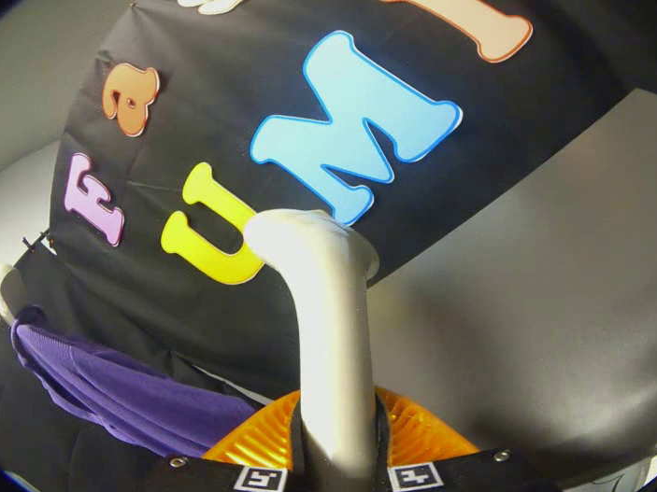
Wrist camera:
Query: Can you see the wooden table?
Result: No.
Query: Which is closer to the camera if you compare the spot at pixel x=431, y=363 and the black cloth wall seen at x=250, y=69?
Result: The spot at pixel x=431, y=363 is closer.
